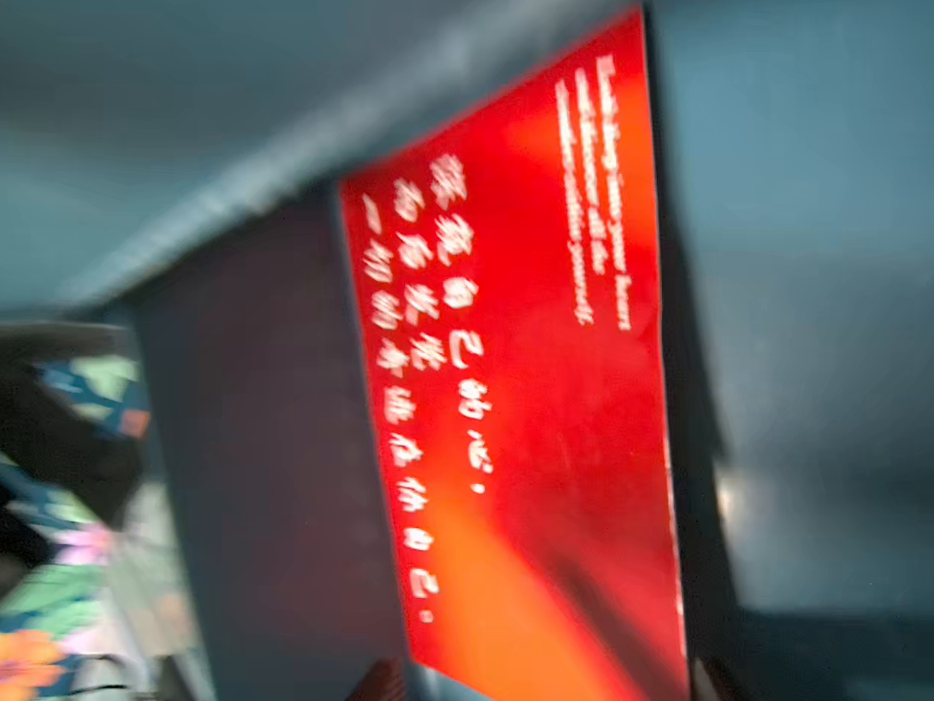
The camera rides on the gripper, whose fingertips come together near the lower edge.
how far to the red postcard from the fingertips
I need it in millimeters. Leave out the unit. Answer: 48
